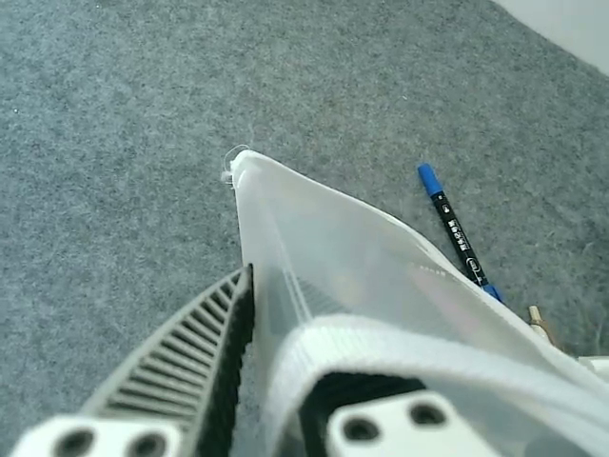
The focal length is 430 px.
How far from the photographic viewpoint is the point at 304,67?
1.210ft

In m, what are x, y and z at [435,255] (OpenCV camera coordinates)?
(0.098, 0.020, 0.320)

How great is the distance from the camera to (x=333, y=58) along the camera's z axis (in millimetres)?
375

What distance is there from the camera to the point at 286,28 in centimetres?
38.0

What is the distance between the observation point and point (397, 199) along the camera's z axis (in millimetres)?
337

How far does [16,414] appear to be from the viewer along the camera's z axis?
25.7 centimetres

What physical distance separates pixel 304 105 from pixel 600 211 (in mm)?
262

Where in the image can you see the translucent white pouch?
[371,276]

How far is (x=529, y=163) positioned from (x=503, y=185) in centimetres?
3.5

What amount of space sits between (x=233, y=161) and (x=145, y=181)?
0.217 ft

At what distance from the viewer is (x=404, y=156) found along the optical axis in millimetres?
351

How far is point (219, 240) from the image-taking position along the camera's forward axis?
309mm

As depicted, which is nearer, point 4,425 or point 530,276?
point 4,425

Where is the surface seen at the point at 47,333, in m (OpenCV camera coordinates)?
(-0.163, 0.066, 0.275)

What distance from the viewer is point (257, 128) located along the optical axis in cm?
34.3

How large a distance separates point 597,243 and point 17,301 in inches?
16.86

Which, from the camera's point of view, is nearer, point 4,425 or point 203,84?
point 4,425

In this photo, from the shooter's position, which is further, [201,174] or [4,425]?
[201,174]
